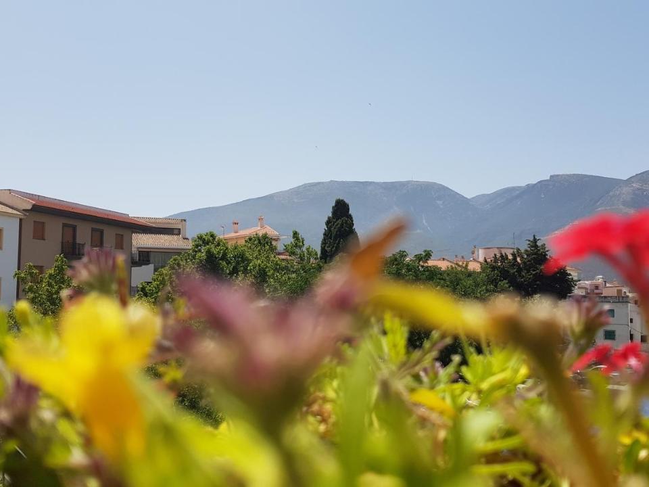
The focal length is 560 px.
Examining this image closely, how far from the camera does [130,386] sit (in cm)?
23

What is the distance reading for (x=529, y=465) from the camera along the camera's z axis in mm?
356

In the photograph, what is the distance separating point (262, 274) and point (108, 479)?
24.1 metres

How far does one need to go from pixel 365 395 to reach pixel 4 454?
326 millimetres

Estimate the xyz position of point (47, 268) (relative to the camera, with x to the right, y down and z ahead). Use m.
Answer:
(-10.43, 0.94, 21.73)

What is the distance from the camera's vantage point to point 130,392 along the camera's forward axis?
23 cm

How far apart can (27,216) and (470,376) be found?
22888mm

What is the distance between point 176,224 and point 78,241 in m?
12.4

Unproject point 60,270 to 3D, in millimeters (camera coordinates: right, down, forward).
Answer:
(-8079, 843, 17639)

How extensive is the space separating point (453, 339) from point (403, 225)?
0.67 m

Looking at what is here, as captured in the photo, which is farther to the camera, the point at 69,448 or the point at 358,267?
the point at 69,448

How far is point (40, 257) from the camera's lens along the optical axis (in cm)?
2133

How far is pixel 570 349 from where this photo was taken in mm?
609

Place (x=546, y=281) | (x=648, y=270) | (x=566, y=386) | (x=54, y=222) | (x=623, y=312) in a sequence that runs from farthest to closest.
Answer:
(x=623, y=312) > (x=546, y=281) > (x=54, y=222) > (x=648, y=270) > (x=566, y=386)

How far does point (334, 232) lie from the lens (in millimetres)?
37032

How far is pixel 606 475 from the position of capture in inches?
11.3

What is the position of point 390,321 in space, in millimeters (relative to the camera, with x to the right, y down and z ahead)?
(81, 96, 687)

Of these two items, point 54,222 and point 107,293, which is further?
point 54,222

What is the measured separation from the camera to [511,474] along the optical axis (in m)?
0.50

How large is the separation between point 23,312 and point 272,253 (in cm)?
2671

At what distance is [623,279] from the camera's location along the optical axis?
0.37 meters

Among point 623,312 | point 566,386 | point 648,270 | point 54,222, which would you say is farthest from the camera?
point 623,312

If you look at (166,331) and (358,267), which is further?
(166,331)
